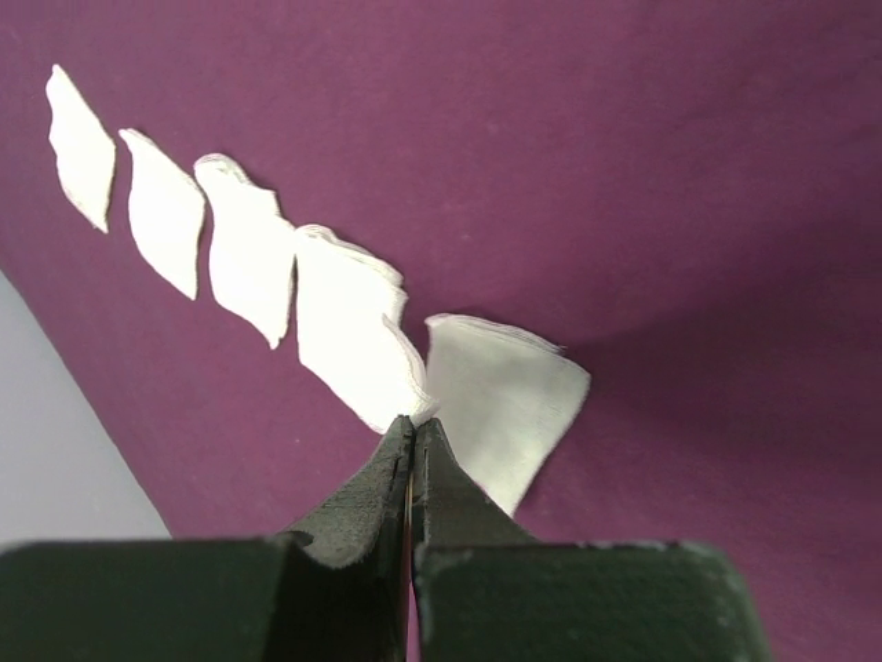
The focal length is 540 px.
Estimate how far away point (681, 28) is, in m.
0.097
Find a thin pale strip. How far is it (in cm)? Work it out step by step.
Location: (84, 148)
Edge pixels: (64, 71), (104, 232)
Apparent size = sqrt((104 - 64)^2 + (232 - 71)^2) = 166 px
Actual size ≈ 7.8 cm
Depth = focal length * actual size / apparent size = 540 * 7.8 / 166 = 25.4 cm
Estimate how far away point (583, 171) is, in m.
0.120
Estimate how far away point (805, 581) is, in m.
0.130
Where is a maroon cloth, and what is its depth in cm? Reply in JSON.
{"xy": [638, 182], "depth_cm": 11.3}
